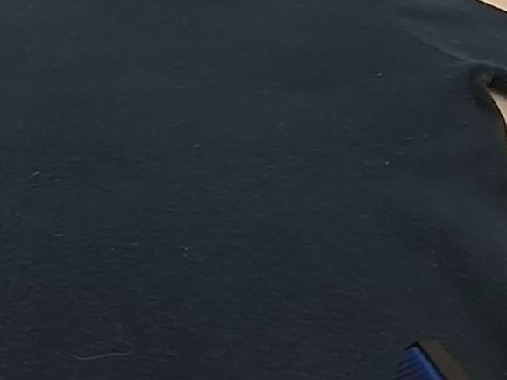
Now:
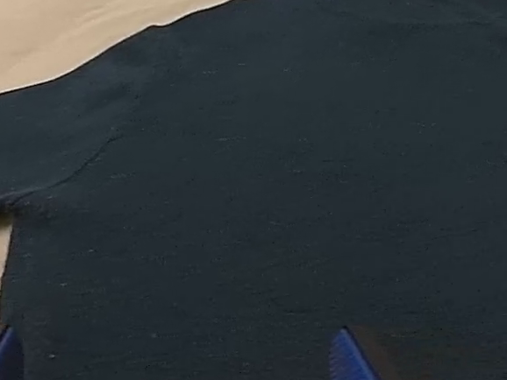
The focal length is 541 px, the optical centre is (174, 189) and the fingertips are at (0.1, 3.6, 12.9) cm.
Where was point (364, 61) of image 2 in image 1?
[86, 1]
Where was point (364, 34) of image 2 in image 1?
out of view
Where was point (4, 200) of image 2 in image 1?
out of view
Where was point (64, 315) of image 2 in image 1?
out of view
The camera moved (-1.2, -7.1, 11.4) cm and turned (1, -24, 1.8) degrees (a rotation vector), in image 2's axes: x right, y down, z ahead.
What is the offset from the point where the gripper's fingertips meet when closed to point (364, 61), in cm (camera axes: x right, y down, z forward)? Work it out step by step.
Match in image 1: (86, 1)
Lens distortion: too large to triangulate
Depth by eye: about 29.9 cm
Right of the camera: about 11.2 cm
Down from the camera: about -7.6 cm
Offset = (right, down, depth) - fingertips = (11.2, -7.6, 29.9) - (0.1, 3.6, 12.9) = (11.1, -11.2, 17.0) cm
Between the fingers? no
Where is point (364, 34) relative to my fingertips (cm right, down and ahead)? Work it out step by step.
Match in image 1: out of view, so can't triangulate
Depth by eye: about 31.5 cm
Right of the camera: about 11.9 cm
Down from the camera: about -9.8 cm
Offset = (right, down, depth) - fingertips = (11.9, -9.8, 31.5) - (0.1, 3.6, 12.9) = (11.8, -13.4, 18.6) cm
Between the fingers? no
